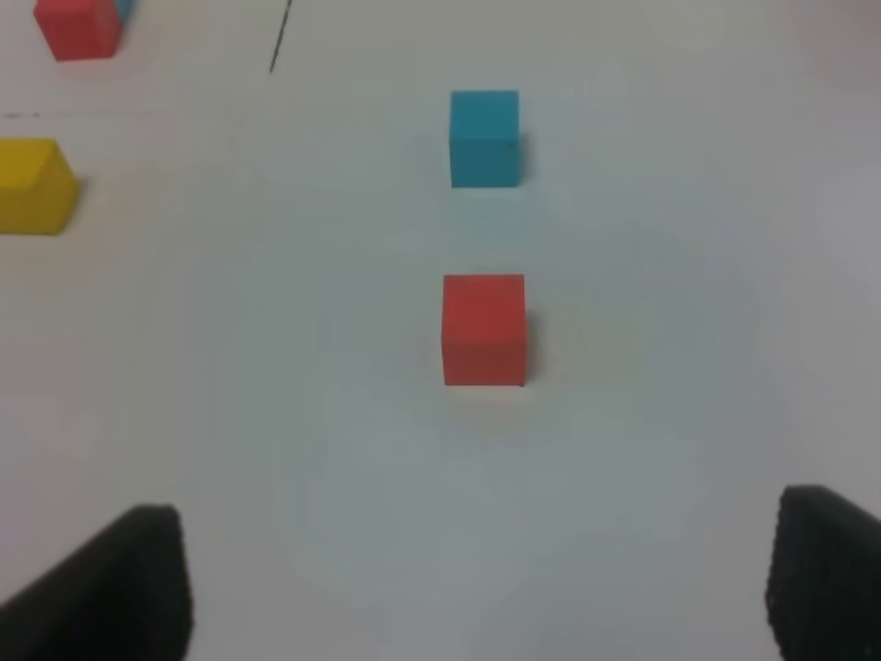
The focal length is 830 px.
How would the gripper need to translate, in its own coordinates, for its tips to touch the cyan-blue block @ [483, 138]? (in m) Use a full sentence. I can touch the cyan-blue block @ [483, 138] with my fingertips by moving 0.021 m to the right, 0.003 m up and 0.345 m forward.
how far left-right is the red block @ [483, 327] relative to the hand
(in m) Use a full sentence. The side offset from the fingertips to the red block @ [483, 327] works out to 0.016 m to the right.
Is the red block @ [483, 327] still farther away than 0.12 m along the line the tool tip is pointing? Yes.
